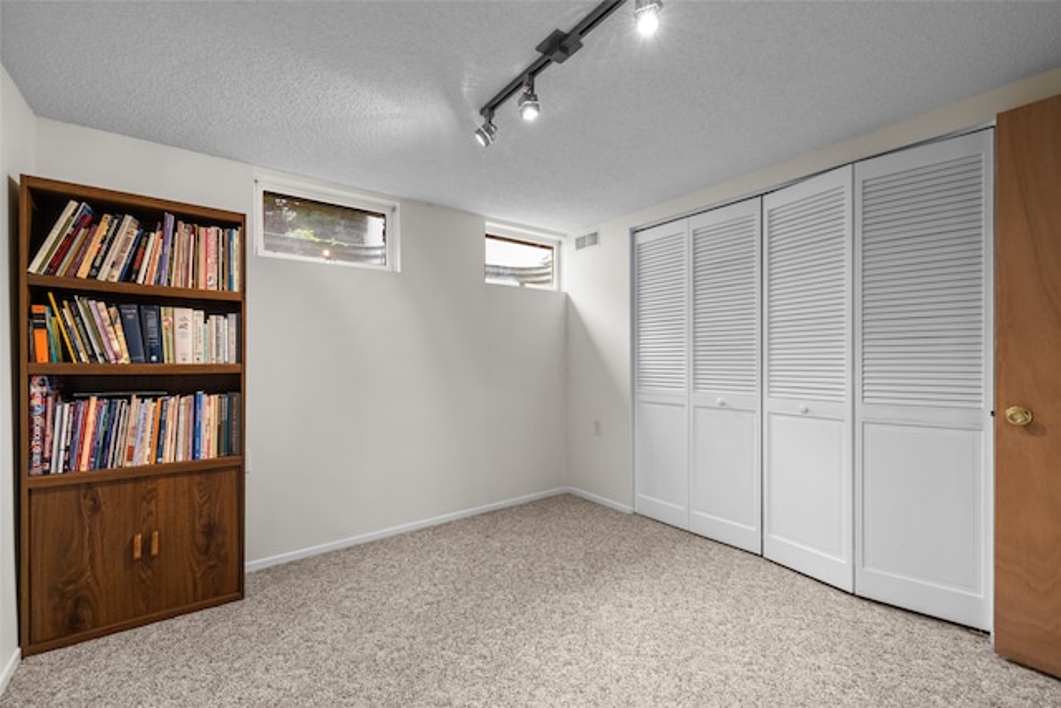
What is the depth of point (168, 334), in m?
2.318
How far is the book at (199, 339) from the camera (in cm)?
239.3
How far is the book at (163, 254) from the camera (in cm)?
231.1
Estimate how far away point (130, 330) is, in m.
2.225
